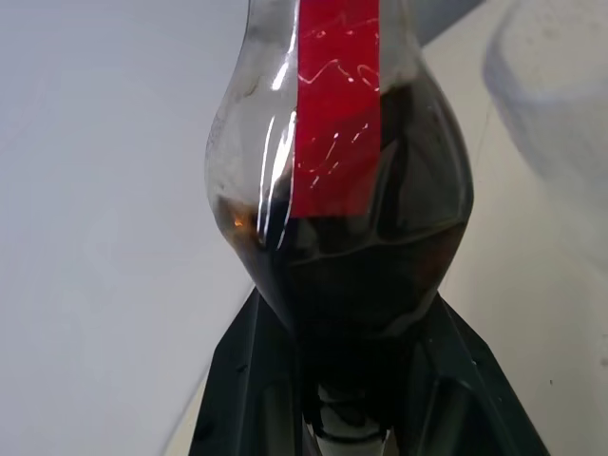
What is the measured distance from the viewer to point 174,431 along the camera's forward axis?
545 mm

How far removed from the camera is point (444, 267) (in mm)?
65

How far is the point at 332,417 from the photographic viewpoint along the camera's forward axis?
0.07m

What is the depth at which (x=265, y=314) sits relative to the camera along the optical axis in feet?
0.23

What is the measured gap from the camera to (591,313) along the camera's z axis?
0.20 m

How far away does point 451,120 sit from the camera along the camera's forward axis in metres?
0.07

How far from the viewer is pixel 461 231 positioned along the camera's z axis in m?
0.07

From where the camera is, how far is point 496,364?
2.49 inches
